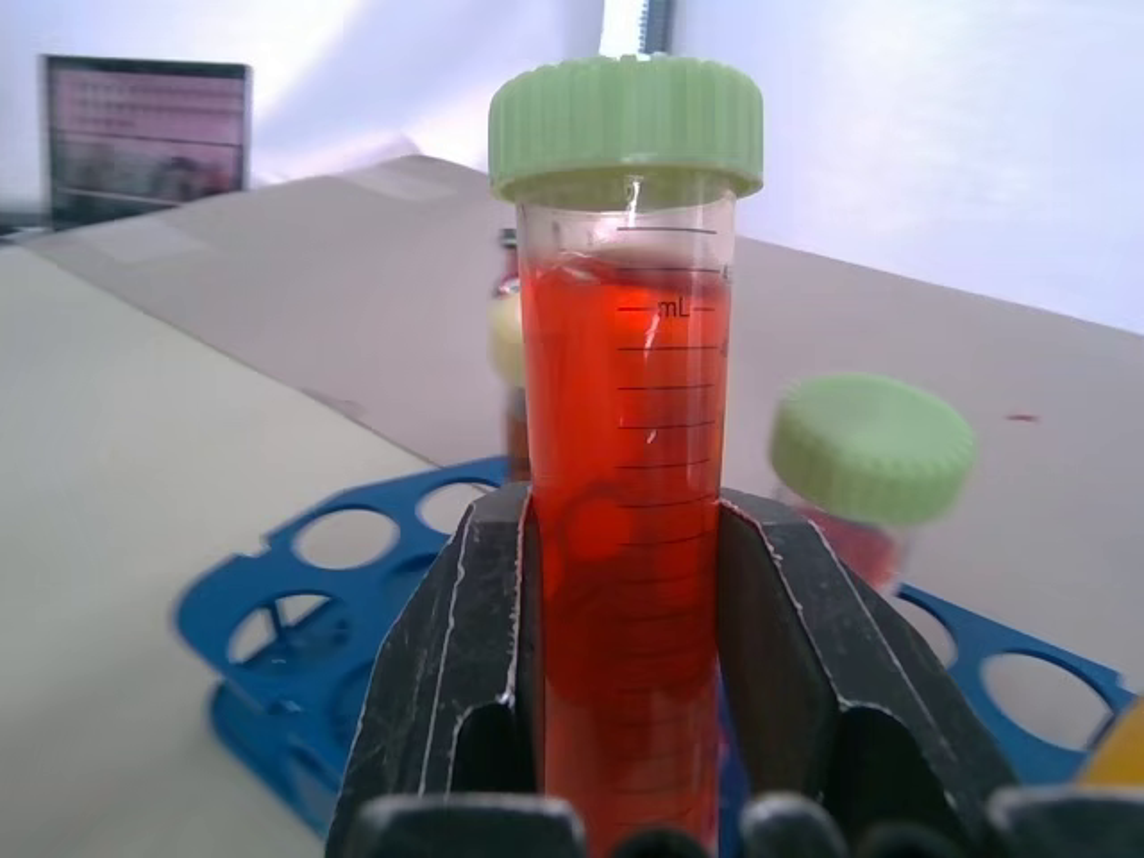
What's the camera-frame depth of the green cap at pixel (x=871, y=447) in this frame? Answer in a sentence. Seen from the camera, the green cap at pixel (x=871, y=447) lies at a depth of 12.4 centimetres.
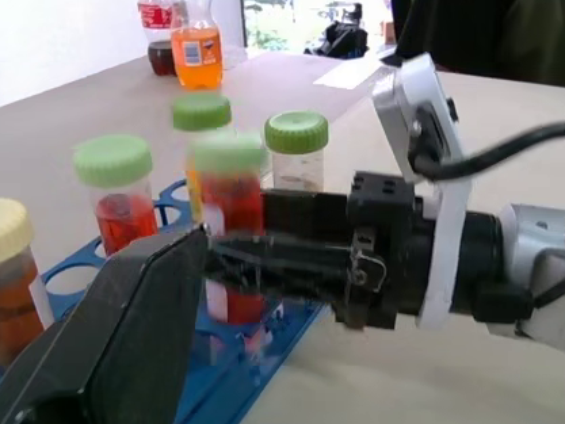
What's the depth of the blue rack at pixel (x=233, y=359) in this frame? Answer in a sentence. Seen from the camera, the blue rack at pixel (x=233, y=359) lies at a depth of 25.6 centimetres.
